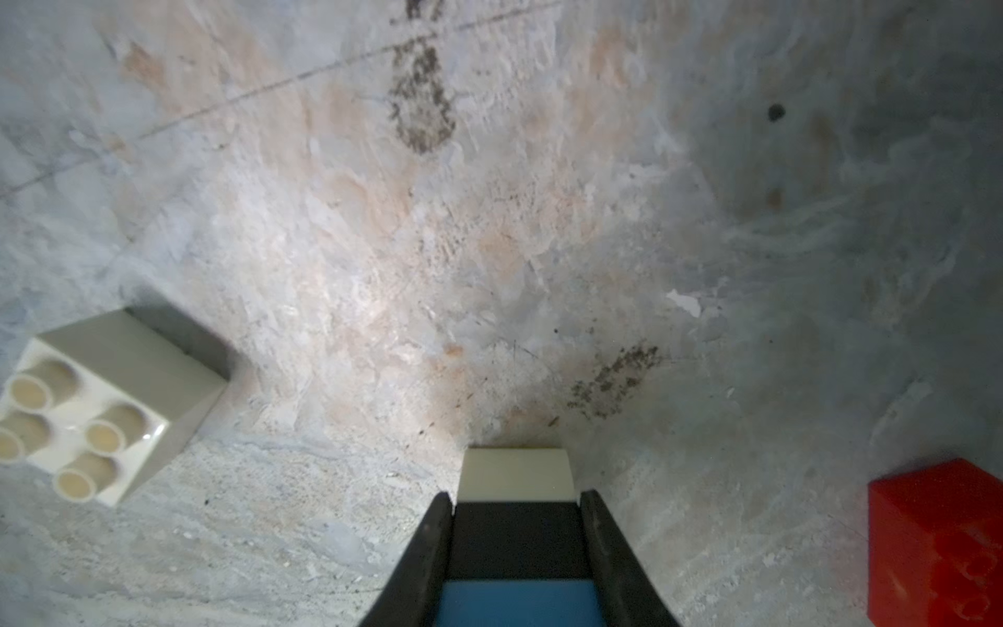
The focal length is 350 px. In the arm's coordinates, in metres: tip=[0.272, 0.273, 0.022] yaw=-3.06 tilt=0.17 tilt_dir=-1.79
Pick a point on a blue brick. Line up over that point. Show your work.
Blue brick: at (518, 602)
Going straight down, the gripper lands at: (510, 462)
Gap right in the image ~ 0.000 m
Gap up in the image ~ 0.007 m, ignoring height (the point only appears below the landing spot because of the viewpoint)
Image right, in the arm's axes = (cos(yaw), sin(yaw)) = (cos(-3.06), sin(-3.06)) = (-0.997, -0.082)
Image up, in the arm's axes = (-sin(yaw), cos(yaw)) = (0.082, -0.997)
Move = gap right * image right + gap up * image up = 0.000 * (-0.997, -0.082) + 0.007 * (0.082, -0.997) = (0.001, -0.007) m
Target = tip + move = (0.272, 0.273) + (0.001, -0.007) = (0.273, 0.266) m
Length of the move = sqrt(0.001**2 + (-0.007)**2) = 0.007 m
Lined up to begin with (within 0.02 m)? 0.007 < 0.02, so yes
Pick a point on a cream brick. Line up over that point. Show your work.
Cream brick: at (515, 471)
Going straight down, the gripper lands at: (510, 462)
Gap right in the image ~ 0.002 m
Gap up in the image ~ 0.007 m, ignoring height (the point only appears below the landing spot because of the viewpoint)
Image right, in the arm's axes = (cos(yaw), sin(yaw)) = (cos(-3.06), sin(-3.06)) = (-0.997, -0.082)
Image up, in the arm's axes = (-sin(yaw), cos(yaw)) = (0.082, -0.997)
Move = gap right * image right + gap up * image up = 0.002 * (-0.997, -0.082) + 0.007 * (0.082, -0.997) = (-0.001, -0.007) m
Target = tip + move = (0.272, 0.273) + (-0.001, -0.007) = (0.271, 0.266) m
Length of the move = sqrt((-0.001)**2 + (-0.007)**2) = 0.007 m
Lined up to begin with (within 0.02 m)? 0.007 < 0.02, so yes
